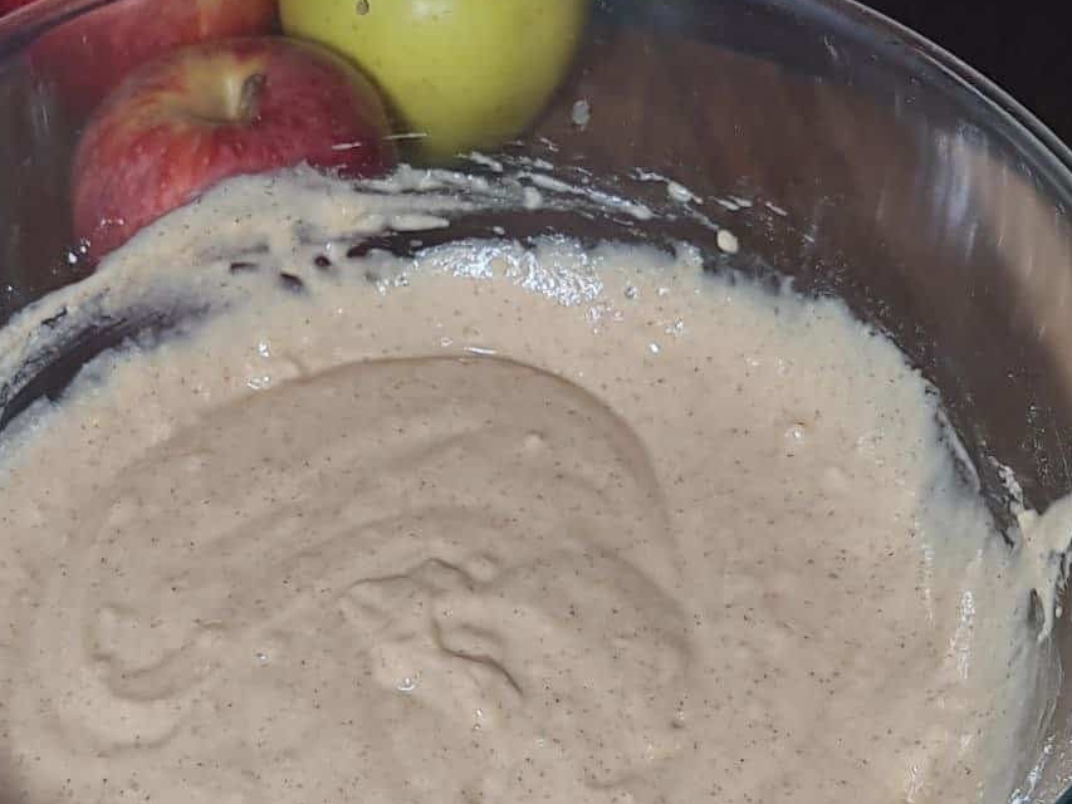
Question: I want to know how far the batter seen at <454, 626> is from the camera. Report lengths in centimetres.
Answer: About 50.0 cm.

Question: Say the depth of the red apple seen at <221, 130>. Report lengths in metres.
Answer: About 0.557 m from the camera.

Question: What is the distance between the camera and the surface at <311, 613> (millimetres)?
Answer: 503 mm from the camera.

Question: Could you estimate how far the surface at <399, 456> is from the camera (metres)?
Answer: 0.536 m, roughly.

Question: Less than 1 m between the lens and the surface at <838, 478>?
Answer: yes

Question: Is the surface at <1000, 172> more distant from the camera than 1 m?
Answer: no

